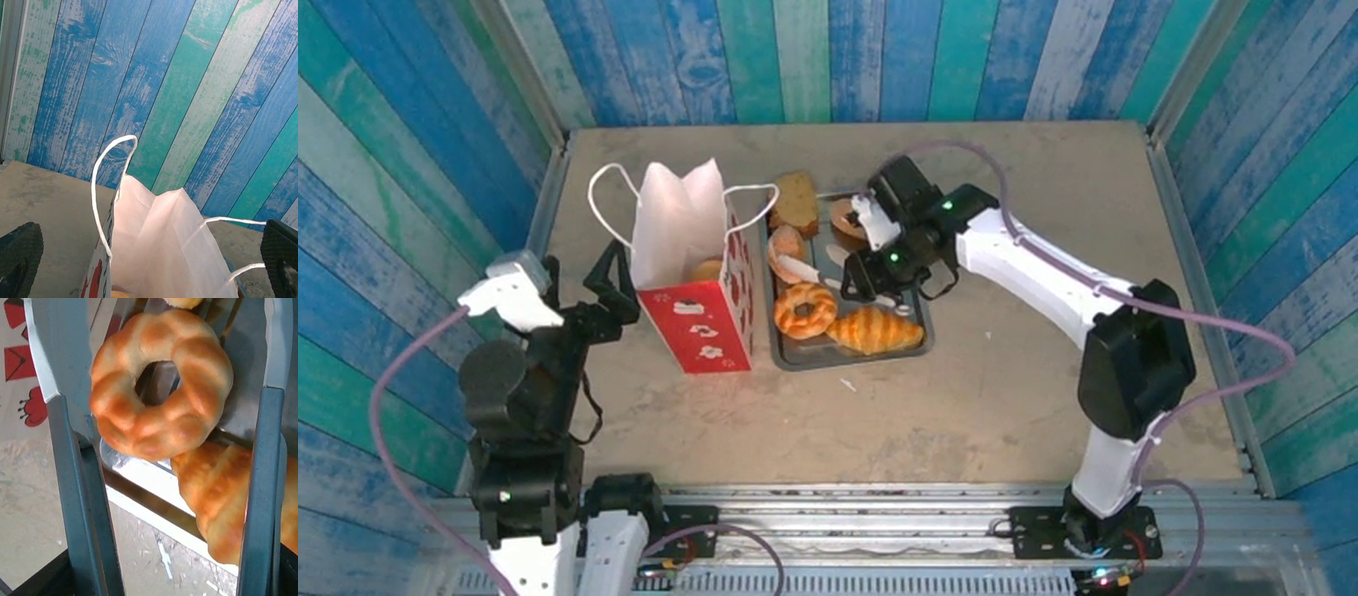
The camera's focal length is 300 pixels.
depth diff the spot at pixel (14, 555) - the spot at pixel (77, 542): 23.9 cm
camera depth of the spot at pixel (176, 505): 23.4 cm
the spot at pixel (23, 502) distance from lens: 31.0 cm
camera-to-spot at pixel (108, 468) distance: 25.8 cm
straight-line distance the spot at pixel (176, 505) to the spot at pixel (91, 543): 15.7 cm
d(the spot at pixel (23, 502), the spot at pixel (108, 468)): 11.3 cm
the spot at pixel (91, 543) depth value: 8.3 cm
Euclidean the spot at pixel (29, 329)–the spot at pixel (14, 555): 28.6 cm
